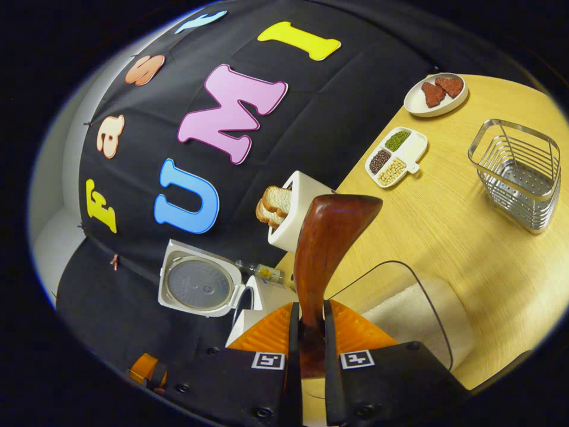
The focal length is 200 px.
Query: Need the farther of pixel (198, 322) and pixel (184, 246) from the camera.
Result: Pixel (198, 322)
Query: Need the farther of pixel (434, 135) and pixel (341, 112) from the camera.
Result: Pixel (341, 112)
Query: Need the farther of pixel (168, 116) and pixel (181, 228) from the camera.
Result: Pixel (181, 228)
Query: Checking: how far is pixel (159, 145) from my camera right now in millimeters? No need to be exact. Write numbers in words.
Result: Five hundred eighty-eight millimetres
